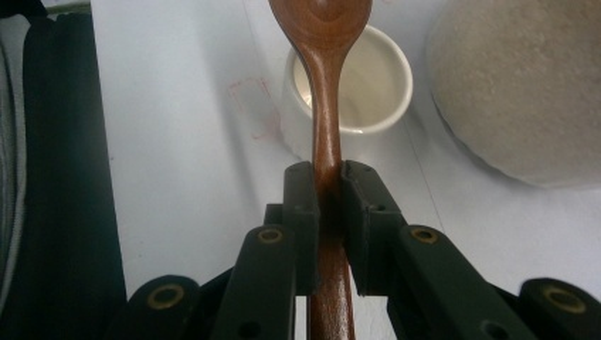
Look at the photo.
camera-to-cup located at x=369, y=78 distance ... 18.2 centimetres.
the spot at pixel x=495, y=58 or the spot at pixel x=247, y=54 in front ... The spot at pixel x=495, y=58.
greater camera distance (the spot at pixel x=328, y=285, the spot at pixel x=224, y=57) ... The spot at pixel x=224, y=57.
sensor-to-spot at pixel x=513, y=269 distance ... 20.6 centimetres.
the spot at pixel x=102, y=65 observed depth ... 20.8 centimetres.
